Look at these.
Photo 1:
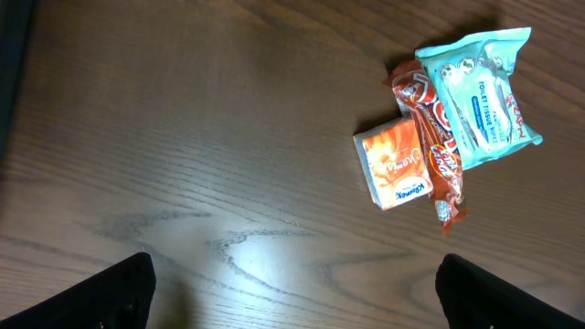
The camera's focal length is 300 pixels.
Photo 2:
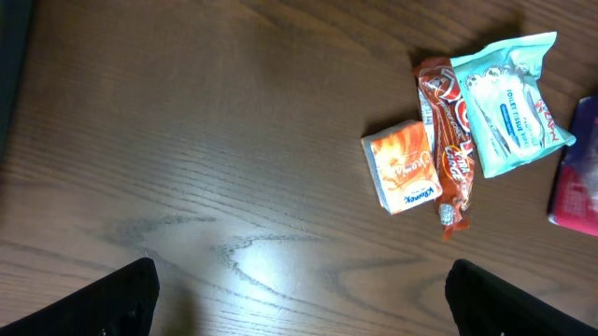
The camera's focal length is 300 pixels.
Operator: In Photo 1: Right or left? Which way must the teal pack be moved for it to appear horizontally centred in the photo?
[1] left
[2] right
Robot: [1]
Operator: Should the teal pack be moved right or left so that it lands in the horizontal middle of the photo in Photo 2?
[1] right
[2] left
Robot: [2]
